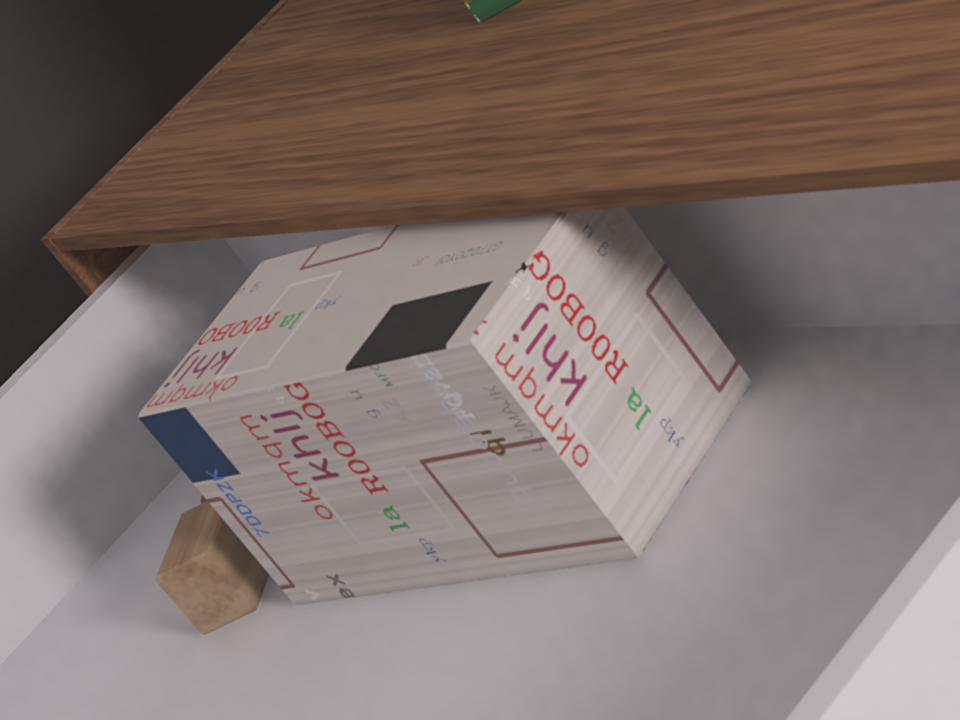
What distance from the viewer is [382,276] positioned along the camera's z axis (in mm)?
774

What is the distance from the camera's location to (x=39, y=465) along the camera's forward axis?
3.056 feet

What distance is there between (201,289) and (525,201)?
0.813 ft

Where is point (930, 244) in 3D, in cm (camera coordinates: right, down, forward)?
(10.4, -2.7, 71.4)

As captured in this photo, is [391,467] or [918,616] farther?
[391,467]

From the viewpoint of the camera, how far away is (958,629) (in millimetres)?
541

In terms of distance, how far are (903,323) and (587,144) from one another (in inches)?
3.47

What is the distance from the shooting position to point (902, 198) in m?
0.71

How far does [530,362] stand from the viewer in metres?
0.72

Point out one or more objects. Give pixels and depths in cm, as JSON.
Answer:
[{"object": "box", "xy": [450, 403], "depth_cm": 72.9}]

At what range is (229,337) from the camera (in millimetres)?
806

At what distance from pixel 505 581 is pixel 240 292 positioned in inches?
4.67

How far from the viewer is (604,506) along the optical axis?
72.9cm

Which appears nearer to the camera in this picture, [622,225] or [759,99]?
[759,99]

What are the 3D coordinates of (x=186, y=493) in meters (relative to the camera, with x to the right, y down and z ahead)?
(-0.090, 0.041, 0.941)

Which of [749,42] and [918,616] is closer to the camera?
[918,616]

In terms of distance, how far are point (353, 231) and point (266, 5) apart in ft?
0.93

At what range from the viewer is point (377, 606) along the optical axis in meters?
0.80
